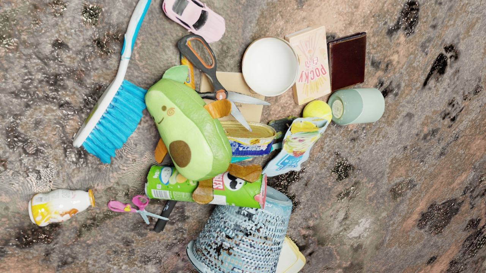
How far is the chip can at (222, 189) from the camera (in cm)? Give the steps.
Edge pixels: (145, 183), (266, 193)
Actual size across the line of sight ≈ 24.1 cm
Size in the image = √((266 - 145)² + (193 - 183)²) = 121 px
Focal length ≈ 350 px
Depth = focal length · actual size / size in the image = 350 · 24.1 / 121 = 69.7 cm
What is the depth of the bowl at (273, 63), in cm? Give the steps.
Edge pixels: (270, 36), (270, 96)
Actual size across the line of sight ≈ 11.8 cm
Size in the image = 96 - 36 = 60 px
Depth = focal length · actual size / size in the image = 350 · 11.8 / 60 = 68.8 cm
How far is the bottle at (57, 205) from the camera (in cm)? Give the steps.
Edge pixels: (28, 212), (94, 198)
Actual size across the line of sight ≈ 12.8 cm
Size in the image = √((94 - 28)² + (212 - 198)²) = 67 px
Depth = focal length · actual size / size in the image = 350 · 12.8 / 67 = 66.9 cm
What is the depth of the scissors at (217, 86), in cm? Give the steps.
Edge pixels: (182, 37), (251, 131)
Actual size across the line of sight ≈ 21.8 cm
Size in the image = √((251 - 182)² + (131 - 37)²) = 117 px
Depth = focal length · actual size / size in the image = 350 · 21.8 / 117 = 65.2 cm
